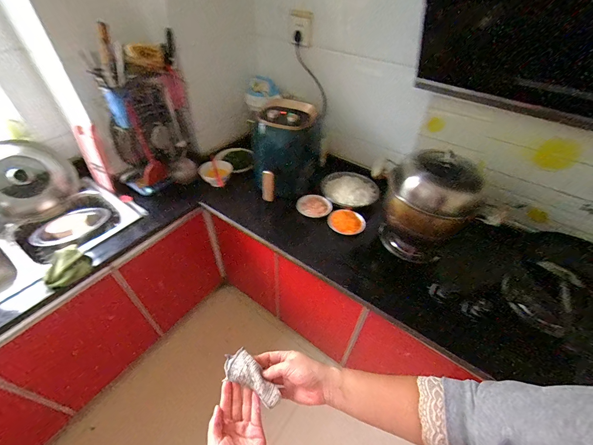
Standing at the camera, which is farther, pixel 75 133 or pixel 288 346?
pixel 288 346

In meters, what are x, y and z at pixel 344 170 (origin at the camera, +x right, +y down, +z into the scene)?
(0.236, -0.257, 1.364)

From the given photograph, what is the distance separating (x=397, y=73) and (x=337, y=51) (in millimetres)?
362

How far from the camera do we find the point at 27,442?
94.4 cm

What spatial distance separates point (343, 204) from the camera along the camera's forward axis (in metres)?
1.122

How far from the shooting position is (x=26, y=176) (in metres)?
0.978

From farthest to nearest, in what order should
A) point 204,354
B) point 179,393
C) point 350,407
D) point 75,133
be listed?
1. point 204,354
2. point 179,393
3. point 75,133
4. point 350,407

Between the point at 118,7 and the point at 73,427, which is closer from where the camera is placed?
the point at 118,7

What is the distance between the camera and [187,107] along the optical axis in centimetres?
110.3

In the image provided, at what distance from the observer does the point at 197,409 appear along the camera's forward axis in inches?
47.45

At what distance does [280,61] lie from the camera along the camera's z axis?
1.303m

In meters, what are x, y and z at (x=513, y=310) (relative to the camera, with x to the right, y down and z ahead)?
(0.660, 0.268, 0.838)

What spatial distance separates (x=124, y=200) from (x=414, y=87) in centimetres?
121.0

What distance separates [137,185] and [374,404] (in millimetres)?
1062

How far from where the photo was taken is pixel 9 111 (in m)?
0.974

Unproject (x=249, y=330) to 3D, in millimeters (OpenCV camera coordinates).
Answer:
(-255, 587, 1495)

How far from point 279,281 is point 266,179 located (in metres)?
0.678

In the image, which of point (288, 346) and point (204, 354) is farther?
point (288, 346)

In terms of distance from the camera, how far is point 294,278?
4.910 ft

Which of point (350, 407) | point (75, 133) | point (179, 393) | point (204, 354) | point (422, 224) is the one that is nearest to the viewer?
point (350, 407)

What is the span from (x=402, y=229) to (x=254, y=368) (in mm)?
670

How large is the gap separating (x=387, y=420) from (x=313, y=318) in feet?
3.812

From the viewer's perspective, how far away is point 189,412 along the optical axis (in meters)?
1.186
